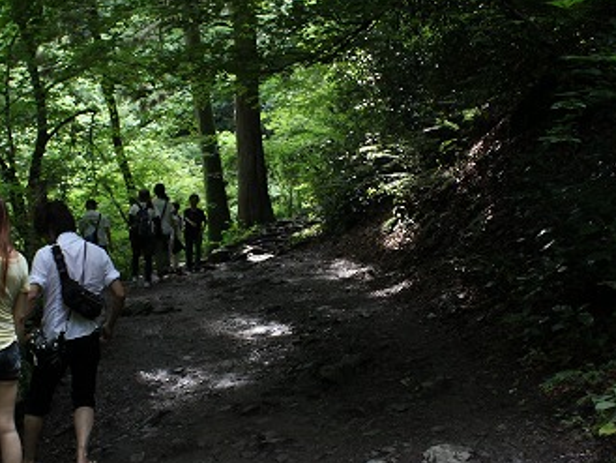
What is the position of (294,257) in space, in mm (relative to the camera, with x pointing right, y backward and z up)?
(-278, -15201, -548)

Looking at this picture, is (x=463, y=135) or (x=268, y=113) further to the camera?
(x=268, y=113)

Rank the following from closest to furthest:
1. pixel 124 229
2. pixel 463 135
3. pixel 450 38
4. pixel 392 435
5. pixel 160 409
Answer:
pixel 392 435 < pixel 160 409 < pixel 450 38 < pixel 463 135 < pixel 124 229

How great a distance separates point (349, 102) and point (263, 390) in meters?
8.56

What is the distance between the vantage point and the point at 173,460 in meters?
5.84

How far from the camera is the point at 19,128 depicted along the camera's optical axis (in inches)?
336

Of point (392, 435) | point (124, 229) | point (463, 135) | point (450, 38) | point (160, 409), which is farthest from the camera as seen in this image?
point (124, 229)

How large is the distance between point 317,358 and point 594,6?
438 centimetres

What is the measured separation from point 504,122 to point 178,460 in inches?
292

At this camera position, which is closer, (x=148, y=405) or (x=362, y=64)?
(x=148, y=405)

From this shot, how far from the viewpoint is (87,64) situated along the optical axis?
8244 millimetres

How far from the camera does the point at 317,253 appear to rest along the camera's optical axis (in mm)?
15048

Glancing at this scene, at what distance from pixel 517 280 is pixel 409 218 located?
15.7ft

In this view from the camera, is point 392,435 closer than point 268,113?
Yes

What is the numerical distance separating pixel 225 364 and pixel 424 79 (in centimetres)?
621

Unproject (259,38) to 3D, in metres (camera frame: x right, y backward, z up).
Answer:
(-0.57, -8.65, 2.23)

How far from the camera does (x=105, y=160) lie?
10070 mm

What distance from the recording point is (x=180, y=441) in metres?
6.25

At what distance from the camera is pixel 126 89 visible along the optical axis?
9.73 m

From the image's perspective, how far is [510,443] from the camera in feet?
17.2

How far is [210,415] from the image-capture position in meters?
6.90

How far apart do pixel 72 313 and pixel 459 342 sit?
399 cm

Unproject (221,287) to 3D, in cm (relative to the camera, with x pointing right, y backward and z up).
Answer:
(-155, -1321, -101)
